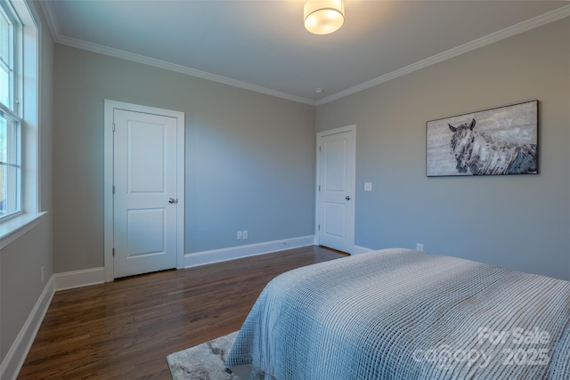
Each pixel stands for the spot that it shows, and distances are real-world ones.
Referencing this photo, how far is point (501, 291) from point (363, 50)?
2.65 metres

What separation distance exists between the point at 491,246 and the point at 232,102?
12.0ft

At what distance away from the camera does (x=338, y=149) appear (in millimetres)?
4281

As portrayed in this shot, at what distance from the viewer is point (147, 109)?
3.12 m

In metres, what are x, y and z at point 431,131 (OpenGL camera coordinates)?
(1.77, 0.71, -3.08)

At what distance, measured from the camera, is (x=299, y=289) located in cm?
121

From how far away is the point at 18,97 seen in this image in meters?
1.92

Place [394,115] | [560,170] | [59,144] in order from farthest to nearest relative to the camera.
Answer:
[394,115]
[59,144]
[560,170]

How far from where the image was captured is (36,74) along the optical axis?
1.99 metres

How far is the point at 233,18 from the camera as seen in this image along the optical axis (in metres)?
2.32

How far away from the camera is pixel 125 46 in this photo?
9.25 feet

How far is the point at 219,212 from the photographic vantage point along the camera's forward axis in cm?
370

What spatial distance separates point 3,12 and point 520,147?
4247 mm

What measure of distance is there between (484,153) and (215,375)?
3088 millimetres

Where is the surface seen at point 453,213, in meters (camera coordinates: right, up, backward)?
(1.93, -0.27, -2.92)

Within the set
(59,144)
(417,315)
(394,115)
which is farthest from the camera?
(394,115)

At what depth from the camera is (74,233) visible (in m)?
2.76

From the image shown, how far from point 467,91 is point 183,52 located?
10.6 feet

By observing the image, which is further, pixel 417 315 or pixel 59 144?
pixel 59 144

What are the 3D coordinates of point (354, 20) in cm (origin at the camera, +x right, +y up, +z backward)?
(64, 156, -235)

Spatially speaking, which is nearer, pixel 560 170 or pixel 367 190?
pixel 560 170

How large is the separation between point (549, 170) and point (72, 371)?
12.9ft

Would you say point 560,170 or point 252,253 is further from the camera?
point 252,253
